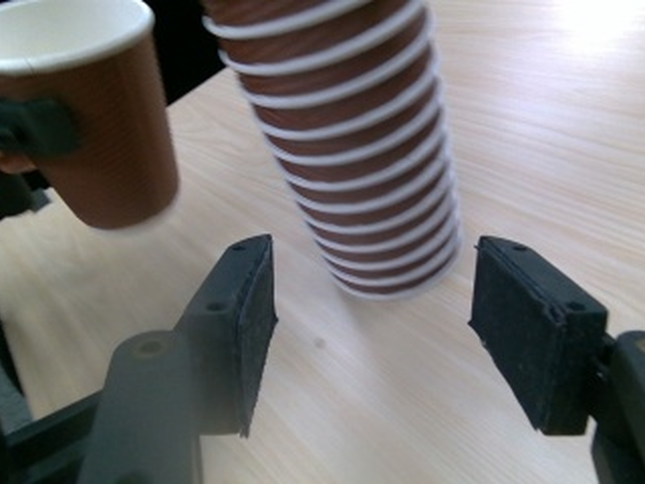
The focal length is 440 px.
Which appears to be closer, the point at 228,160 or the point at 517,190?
the point at 517,190

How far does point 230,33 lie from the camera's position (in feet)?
0.51

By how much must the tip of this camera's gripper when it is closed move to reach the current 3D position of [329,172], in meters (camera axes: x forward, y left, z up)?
(0.078, 0.009, 0.036)

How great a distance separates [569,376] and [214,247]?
290 millimetres

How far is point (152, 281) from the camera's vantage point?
0.33 m

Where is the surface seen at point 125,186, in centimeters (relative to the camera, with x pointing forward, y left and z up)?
(22.4, 9.9, 2.8)

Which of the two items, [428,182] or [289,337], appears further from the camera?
[289,337]

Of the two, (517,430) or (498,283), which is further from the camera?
(517,430)

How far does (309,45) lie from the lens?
0.15 meters

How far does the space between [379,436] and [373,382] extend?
27 millimetres

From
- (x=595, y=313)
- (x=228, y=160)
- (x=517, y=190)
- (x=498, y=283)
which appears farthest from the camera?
(x=228, y=160)

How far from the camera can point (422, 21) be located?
163 millimetres

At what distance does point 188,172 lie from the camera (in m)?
0.42

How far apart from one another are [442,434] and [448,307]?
2.66 inches

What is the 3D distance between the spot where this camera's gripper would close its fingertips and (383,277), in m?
0.13

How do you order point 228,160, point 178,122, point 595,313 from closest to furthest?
point 595,313 < point 228,160 < point 178,122

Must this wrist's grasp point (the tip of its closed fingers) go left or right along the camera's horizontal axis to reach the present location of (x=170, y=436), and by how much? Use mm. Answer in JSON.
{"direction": "left", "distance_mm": 30}

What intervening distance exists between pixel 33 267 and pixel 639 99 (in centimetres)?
50.7

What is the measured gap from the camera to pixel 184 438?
51 mm

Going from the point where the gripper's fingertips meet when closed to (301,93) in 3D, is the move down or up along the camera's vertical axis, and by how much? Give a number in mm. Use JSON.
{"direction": "up", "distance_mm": 61}

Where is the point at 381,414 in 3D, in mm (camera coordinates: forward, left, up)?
(210, -29, -83)

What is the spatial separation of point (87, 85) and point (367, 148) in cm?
11.9

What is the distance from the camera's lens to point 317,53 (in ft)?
0.49

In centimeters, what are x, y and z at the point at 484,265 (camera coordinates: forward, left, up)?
(9.9, -3.7, -0.5)

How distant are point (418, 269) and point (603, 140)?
16.5cm

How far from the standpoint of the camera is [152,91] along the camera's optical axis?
21.0cm

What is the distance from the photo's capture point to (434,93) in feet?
0.61
